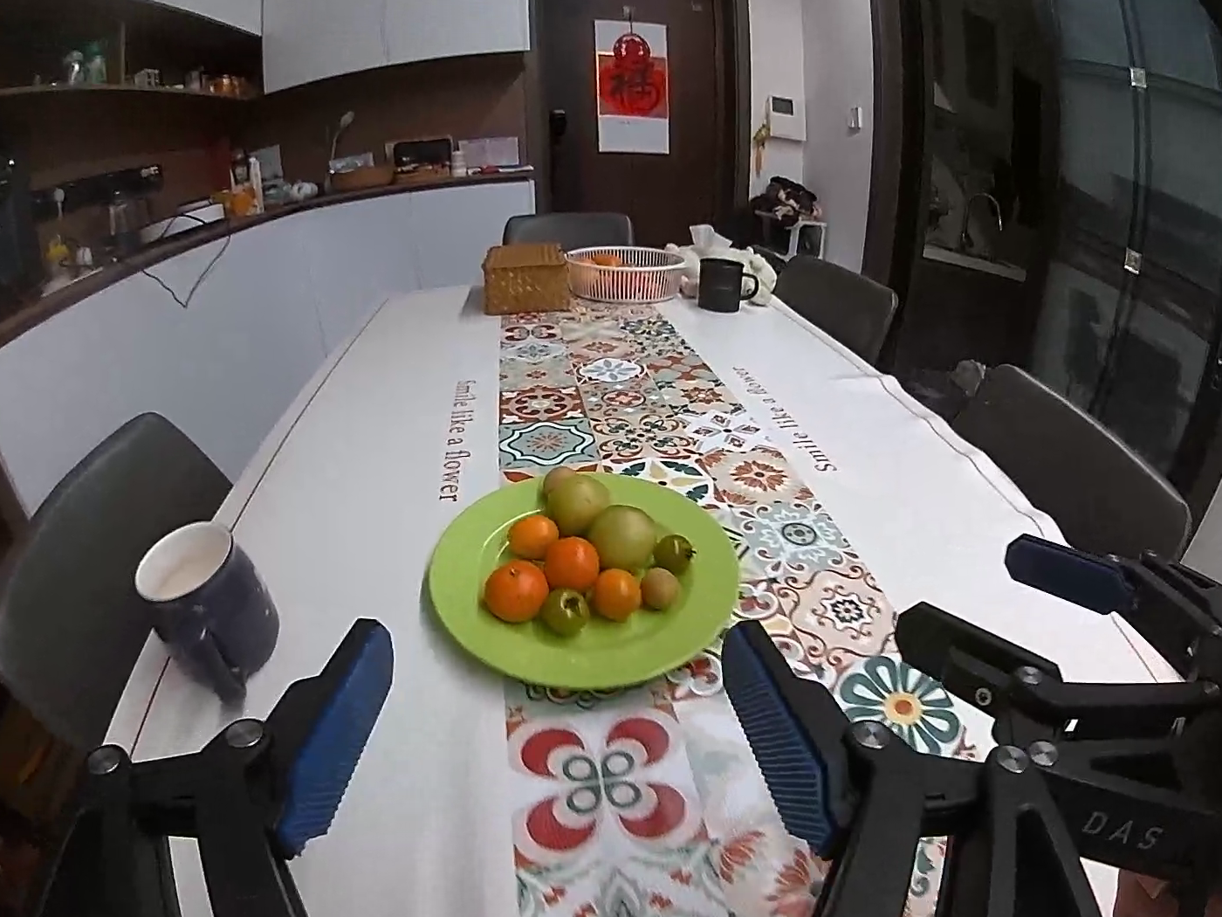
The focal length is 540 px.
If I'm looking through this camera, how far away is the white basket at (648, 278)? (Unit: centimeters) 96.8 centimeters
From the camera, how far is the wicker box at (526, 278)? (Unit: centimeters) 93.0 centimeters
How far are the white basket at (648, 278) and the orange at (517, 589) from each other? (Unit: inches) 31.8 inches
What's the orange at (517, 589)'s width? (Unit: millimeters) 39 millimeters
